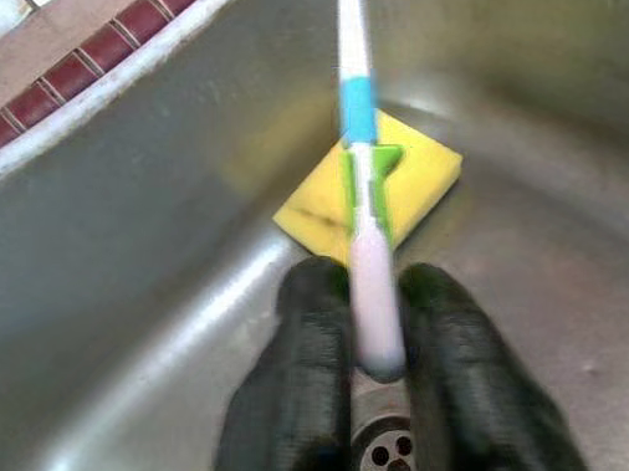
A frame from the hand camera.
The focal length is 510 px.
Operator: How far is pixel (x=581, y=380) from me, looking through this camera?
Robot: 0.219 m
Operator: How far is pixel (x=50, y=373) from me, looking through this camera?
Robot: 0.242 m
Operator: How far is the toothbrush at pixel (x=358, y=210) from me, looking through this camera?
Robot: 0.098 m
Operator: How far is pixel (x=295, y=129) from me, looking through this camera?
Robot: 0.266 m
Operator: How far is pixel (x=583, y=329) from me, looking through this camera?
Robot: 0.229 m
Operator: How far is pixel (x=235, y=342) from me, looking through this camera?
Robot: 0.283 m
